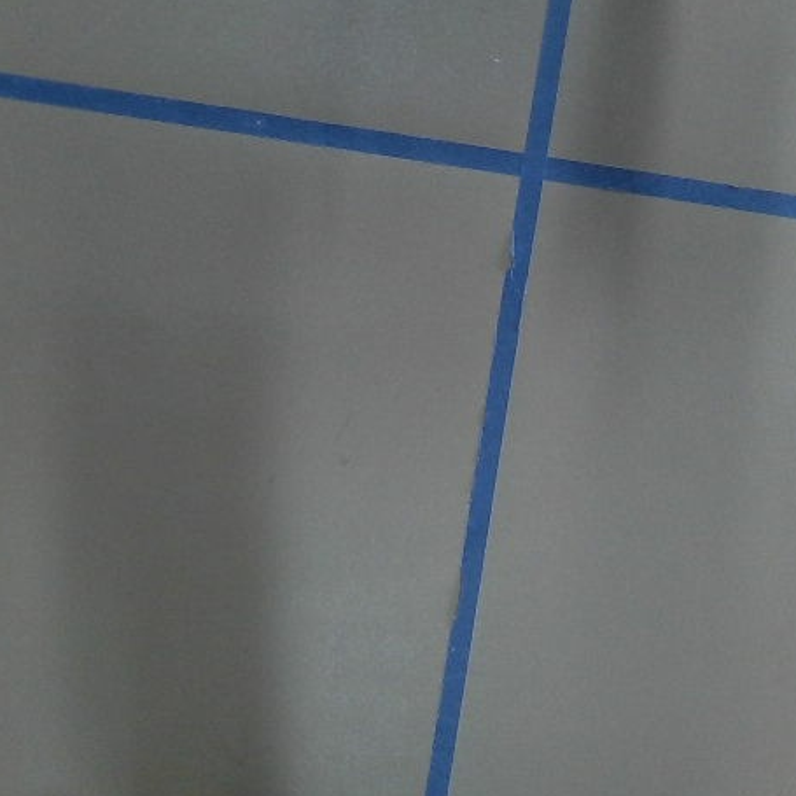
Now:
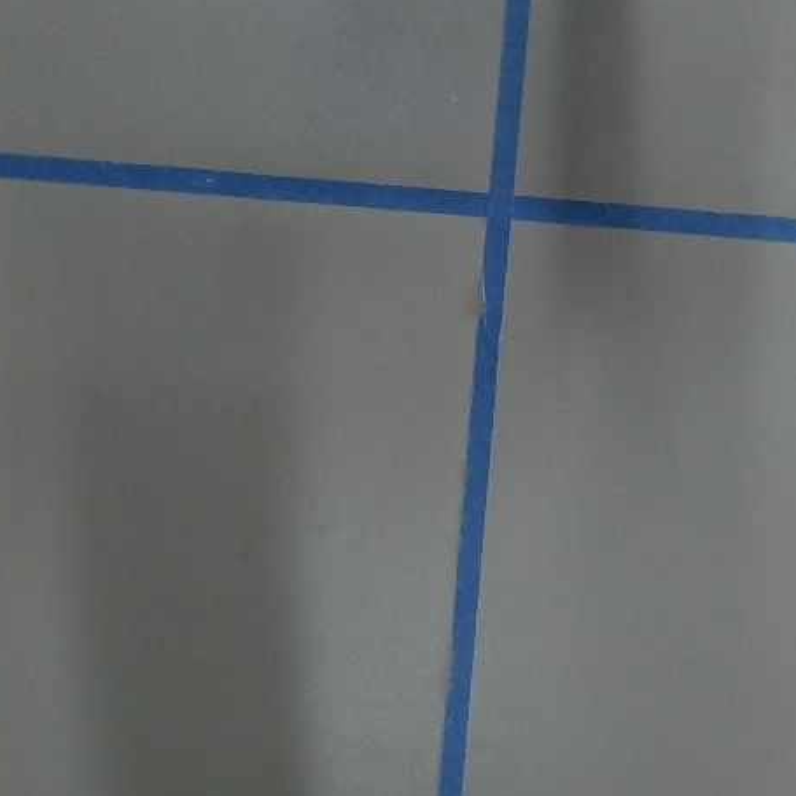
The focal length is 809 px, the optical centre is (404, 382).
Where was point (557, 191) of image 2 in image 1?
[588, 156]
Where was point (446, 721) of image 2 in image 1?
[450, 652]
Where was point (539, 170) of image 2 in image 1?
[573, 134]
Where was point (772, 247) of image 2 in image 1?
[786, 223]
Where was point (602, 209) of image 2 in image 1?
[630, 175]
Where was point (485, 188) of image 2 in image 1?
[520, 147]
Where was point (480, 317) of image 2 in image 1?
[507, 271]
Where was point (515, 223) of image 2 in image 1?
[546, 183]
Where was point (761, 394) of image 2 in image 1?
[766, 362]
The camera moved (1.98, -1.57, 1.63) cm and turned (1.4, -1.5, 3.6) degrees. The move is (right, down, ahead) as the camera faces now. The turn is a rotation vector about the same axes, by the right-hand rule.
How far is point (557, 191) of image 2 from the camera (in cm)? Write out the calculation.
Same point in image 1: (588, 156)
Lens distortion: small
Corrected for the turn = (588, 156) rotated by (-1.4, 1.5, -3.6) degrees = (595, 164)
Disparity in x = 595 − 557 = 38 px
Pixels from centre = 595 − 404 = 191 px
Depth = (focal length × move right − pixels from centre × move ahead) / disparity = (809 × 1.98 − 191 × 1.63) / 38 = (1601.82 − 311.33) / 38 = 1290.49 / 38 = 34.0 cm
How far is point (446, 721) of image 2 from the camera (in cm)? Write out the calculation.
Same point in image 1: (450, 652)
Lens distortion: small
Corrected for the turn = (450, 652) rotated by (-1.4, 1.5, -3.6) degrees = (489, 671)
Disparity in y = 671 − 721 = -50 px
Pixels from centre = 671 − 382 = 289 px
Depth = (focal length × move down − pixels from centre × move ahead) / disparity = (809 × (-1.57) − 289 × 1.63) / (-50) = (-1270.13 − 471.07) / (-50) = -1741.2 / (-50) = 34.8 cm
